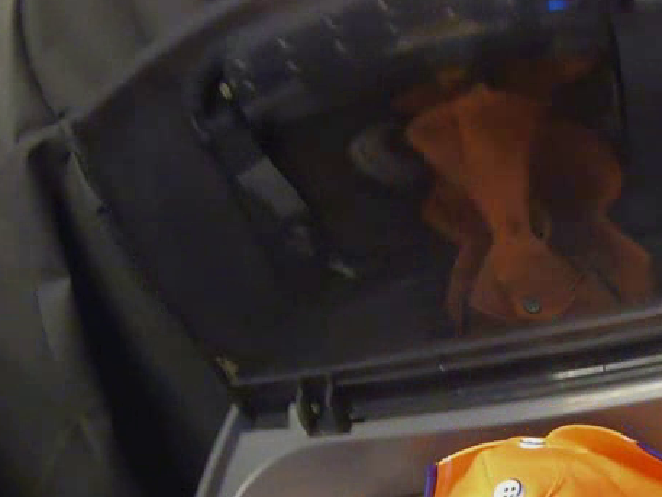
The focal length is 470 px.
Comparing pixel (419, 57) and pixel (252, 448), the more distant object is pixel (252, 448).
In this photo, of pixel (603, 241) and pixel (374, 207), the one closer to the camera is pixel (603, 241).
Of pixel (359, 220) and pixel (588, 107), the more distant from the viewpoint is pixel (359, 220).
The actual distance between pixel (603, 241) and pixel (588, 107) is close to 0.062 meters.
